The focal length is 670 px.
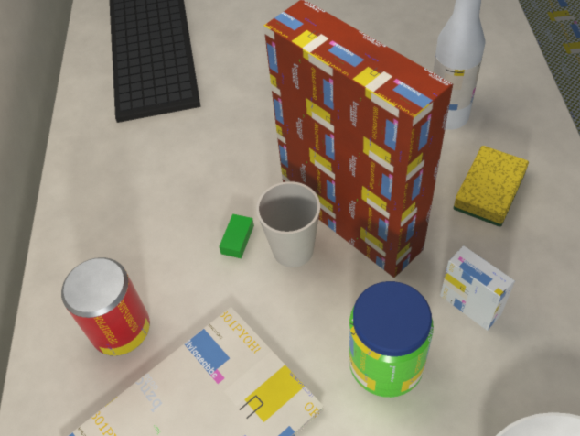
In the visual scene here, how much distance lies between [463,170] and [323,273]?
248mm

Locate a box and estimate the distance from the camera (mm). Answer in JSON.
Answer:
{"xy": [357, 130], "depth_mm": 678}

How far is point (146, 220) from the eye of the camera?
35.72 inches

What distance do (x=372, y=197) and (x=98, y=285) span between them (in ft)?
1.03

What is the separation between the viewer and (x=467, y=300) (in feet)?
2.54

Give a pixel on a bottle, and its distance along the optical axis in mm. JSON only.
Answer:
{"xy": [462, 49], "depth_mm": 844}

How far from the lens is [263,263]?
2.811ft

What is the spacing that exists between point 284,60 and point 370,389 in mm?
366

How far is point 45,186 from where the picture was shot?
953 millimetres

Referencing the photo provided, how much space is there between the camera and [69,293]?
723 millimetres

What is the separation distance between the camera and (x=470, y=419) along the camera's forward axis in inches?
28.72

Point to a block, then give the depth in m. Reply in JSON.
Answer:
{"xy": [236, 235], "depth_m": 0.861}

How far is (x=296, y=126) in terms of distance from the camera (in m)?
0.77

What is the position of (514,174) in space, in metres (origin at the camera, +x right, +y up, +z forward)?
(0.292, 0.057, 0.876)

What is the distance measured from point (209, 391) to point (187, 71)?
0.52 metres

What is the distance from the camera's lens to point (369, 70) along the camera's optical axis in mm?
633

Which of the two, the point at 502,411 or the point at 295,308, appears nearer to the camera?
the point at 502,411

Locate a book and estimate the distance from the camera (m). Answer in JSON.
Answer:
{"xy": [199, 410], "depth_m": 0.742}

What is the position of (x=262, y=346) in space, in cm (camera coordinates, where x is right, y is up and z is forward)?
(-3.2, -14.9, 78.0)
